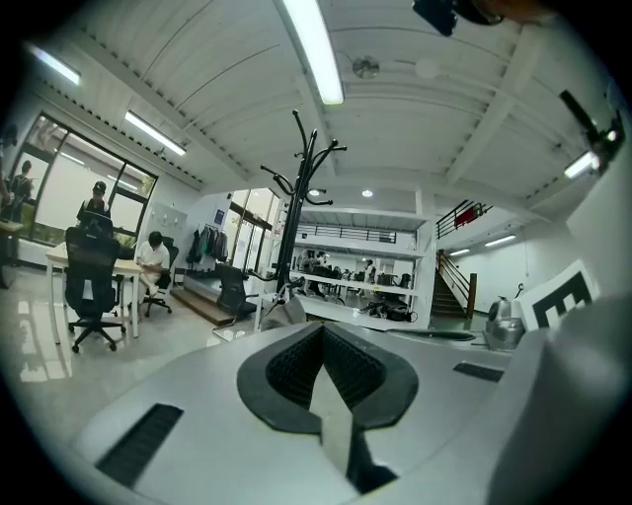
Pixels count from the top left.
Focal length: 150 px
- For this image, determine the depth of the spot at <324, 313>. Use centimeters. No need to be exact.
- Looks like 162 centimeters.
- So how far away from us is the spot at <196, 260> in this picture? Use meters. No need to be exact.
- Approximately 3.37 meters.
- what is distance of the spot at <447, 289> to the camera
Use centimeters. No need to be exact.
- The camera is 426 centimeters from the spot at <447, 289>.
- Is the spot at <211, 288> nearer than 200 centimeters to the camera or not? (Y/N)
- N
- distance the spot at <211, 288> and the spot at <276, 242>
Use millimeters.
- Somewhere around 2377 millimeters.
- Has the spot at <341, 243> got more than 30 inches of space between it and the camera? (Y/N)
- Y
